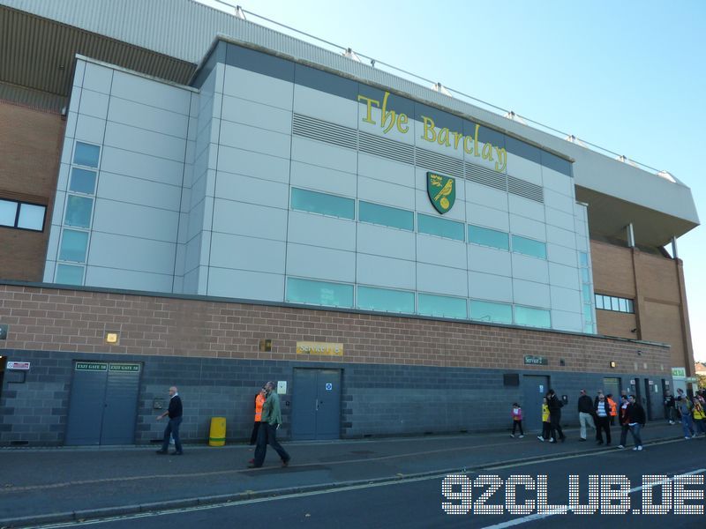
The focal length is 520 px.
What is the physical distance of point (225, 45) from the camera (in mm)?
20688

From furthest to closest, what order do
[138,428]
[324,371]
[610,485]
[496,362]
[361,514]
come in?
[496,362]
[324,371]
[138,428]
[610,485]
[361,514]

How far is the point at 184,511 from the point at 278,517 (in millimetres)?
1659

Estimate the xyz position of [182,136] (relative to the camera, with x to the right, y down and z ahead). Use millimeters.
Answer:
(-7138, -5367, 21859)

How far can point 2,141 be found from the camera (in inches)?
864

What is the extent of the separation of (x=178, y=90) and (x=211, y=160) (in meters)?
4.92

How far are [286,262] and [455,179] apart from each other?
33.3 feet

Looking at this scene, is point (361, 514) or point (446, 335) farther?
point (446, 335)

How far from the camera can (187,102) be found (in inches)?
877

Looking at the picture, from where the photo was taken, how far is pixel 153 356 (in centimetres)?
1569

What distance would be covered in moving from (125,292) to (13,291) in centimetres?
281

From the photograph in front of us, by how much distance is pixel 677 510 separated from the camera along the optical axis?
809 cm

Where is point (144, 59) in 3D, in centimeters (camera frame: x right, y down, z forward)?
(-947, -931, 2372)

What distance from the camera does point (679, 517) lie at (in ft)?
25.3

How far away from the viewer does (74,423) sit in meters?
14.5

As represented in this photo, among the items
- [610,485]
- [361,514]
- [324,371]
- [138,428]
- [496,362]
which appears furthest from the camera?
[496,362]

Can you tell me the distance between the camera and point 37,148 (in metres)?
22.5

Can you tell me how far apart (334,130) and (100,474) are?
1614cm

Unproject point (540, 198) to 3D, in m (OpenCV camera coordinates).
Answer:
(10.42, -3.65, 29.05)

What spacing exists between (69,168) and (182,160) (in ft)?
13.8

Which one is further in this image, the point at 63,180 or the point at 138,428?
the point at 63,180

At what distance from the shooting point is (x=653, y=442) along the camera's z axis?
18.5m

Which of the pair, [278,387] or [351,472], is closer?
[351,472]
